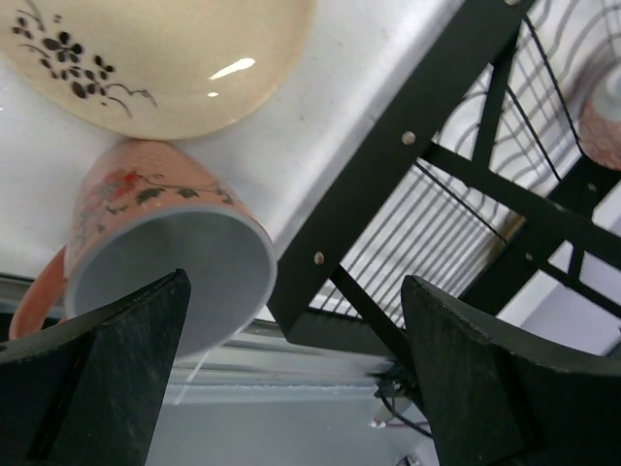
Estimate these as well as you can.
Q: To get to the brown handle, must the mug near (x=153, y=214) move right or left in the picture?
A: Left.
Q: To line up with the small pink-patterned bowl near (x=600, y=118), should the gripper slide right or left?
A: Right.
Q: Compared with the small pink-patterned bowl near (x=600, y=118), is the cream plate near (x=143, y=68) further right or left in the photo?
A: Left.
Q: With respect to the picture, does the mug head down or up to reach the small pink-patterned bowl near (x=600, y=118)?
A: Up.
